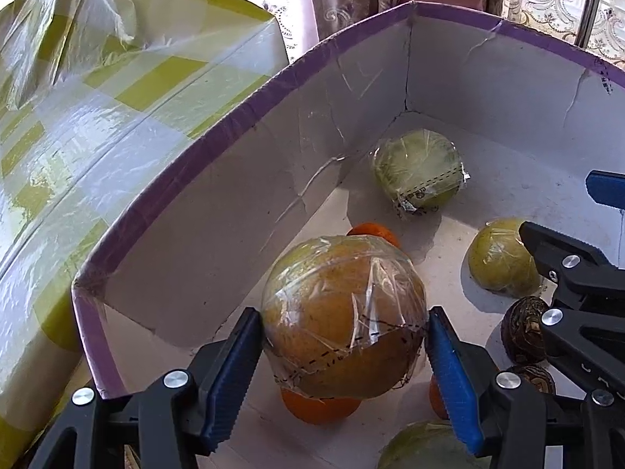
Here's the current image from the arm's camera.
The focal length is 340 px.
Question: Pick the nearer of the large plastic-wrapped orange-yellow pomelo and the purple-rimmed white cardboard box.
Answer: large plastic-wrapped orange-yellow pomelo

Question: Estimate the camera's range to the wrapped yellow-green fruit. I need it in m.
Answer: 0.198

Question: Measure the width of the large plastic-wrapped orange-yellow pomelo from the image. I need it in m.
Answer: 0.058

